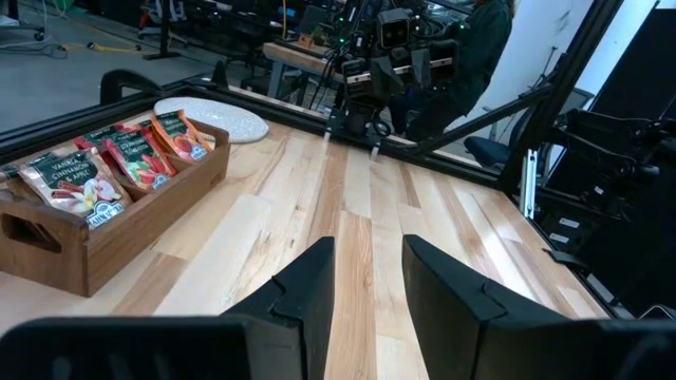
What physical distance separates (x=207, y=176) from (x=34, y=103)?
278.0 centimetres

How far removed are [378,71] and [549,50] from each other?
417.9 cm

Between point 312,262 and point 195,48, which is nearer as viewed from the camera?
point 312,262

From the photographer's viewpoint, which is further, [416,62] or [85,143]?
[416,62]

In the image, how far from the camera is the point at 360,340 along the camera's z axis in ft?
0.947

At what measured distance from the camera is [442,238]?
0.492 metres

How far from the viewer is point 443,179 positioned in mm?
719

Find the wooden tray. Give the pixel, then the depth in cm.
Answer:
(106,238), 24.6 cm

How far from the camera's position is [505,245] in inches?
20.87

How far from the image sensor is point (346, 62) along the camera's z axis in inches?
21.53

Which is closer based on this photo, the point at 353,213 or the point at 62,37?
the point at 353,213

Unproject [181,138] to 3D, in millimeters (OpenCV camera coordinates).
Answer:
(-183, -63, 392)

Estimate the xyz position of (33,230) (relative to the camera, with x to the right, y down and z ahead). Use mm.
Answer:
(-215, 26, 237)

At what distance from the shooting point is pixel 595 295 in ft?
1.553

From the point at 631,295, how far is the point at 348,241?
2.391 metres

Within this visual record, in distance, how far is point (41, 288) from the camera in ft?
0.797

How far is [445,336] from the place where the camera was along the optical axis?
75mm

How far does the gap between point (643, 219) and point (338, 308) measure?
249.2 centimetres
